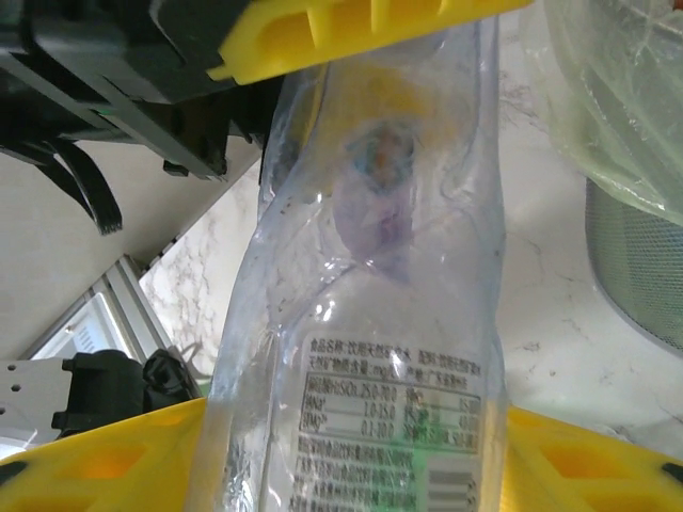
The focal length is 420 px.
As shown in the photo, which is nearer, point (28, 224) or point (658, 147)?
point (658, 147)

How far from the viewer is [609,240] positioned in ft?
0.88

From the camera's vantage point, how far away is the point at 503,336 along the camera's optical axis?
14.77 inches

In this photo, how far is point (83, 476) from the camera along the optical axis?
66 millimetres

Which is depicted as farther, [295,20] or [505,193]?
[505,193]

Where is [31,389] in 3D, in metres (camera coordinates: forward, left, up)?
(0.324, 0.241, -0.102)

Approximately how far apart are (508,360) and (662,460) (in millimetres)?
319

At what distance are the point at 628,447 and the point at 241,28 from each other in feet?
0.30

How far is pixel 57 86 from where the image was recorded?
7.1cm

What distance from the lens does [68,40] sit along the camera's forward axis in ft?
0.20

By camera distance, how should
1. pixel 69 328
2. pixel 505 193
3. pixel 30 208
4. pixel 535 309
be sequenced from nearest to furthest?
pixel 535 309 < pixel 505 193 < pixel 30 208 < pixel 69 328

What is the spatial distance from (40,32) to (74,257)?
0.66m

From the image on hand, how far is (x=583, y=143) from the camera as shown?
0.21 meters

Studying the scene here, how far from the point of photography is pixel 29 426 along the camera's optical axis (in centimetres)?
31.4

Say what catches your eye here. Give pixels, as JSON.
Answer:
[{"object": "raised bottle", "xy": [375, 268]}]

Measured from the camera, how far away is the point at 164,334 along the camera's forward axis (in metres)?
0.55

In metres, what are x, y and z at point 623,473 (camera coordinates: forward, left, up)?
(0.062, -0.042, -0.032)

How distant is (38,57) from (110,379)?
1.205 ft
